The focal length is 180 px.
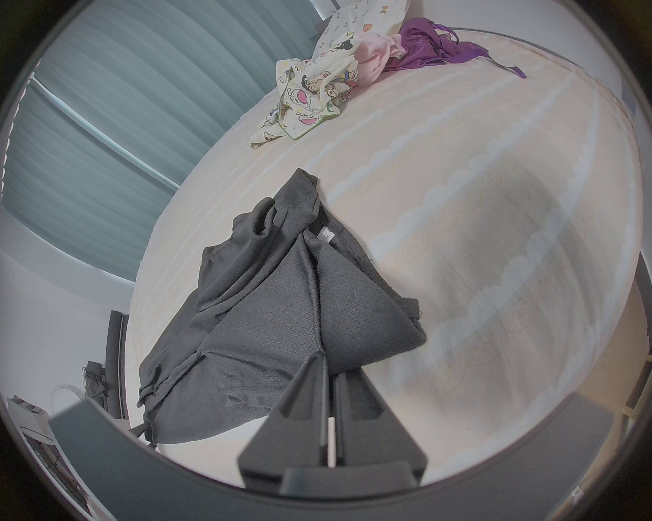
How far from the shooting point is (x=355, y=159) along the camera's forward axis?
175 millimetres

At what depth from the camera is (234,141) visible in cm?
53.8

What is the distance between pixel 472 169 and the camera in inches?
4.26

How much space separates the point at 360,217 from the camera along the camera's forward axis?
145mm

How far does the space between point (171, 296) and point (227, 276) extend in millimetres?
284

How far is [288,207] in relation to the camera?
6.35 inches

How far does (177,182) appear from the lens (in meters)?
1.190

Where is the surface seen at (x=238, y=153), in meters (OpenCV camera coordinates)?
(-0.246, -0.302, 0.418)

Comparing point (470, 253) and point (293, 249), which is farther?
point (293, 249)

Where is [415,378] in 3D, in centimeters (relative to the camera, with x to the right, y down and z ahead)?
(5.2, 6.8, 8.4)

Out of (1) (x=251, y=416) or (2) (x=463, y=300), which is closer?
(2) (x=463, y=300)

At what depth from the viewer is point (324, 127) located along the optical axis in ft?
0.789

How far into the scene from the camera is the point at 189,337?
0.602 feet

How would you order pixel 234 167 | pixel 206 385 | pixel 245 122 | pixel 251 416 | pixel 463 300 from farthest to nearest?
pixel 245 122 > pixel 234 167 > pixel 206 385 > pixel 251 416 > pixel 463 300

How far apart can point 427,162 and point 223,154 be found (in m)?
0.688

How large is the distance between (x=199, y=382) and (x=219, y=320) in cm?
8.6

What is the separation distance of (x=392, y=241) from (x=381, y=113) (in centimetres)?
19.9

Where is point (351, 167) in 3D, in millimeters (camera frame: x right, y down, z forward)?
(27, -99, 173)

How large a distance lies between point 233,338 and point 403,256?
6.20 inches

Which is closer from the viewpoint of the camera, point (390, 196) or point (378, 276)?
point (378, 276)

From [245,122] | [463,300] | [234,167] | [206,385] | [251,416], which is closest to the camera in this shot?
[463,300]

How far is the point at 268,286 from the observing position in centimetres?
14.6

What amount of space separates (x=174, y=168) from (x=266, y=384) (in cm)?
180.1
